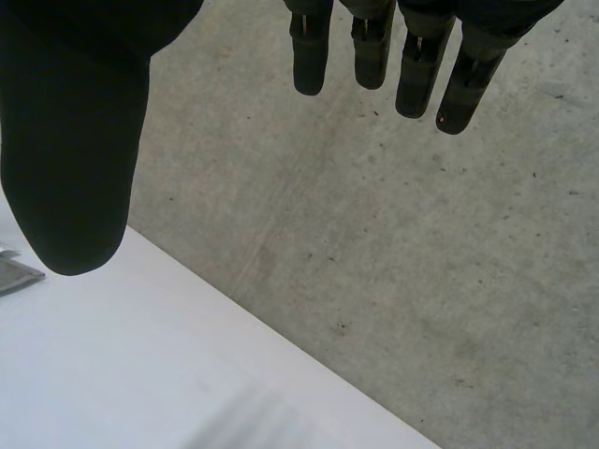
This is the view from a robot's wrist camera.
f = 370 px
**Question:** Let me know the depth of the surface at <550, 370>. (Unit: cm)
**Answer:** approximately 55.0 centimeters

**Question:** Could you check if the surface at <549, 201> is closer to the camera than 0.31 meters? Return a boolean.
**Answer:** false

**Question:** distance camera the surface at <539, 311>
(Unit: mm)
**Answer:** approximately 555 millimeters

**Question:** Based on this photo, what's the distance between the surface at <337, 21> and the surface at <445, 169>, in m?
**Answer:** approximately 0.324 meters

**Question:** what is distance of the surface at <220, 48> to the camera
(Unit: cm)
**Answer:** approximately 72.8 centimeters

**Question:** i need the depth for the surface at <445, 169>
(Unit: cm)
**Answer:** approximately 60.0 centimeters

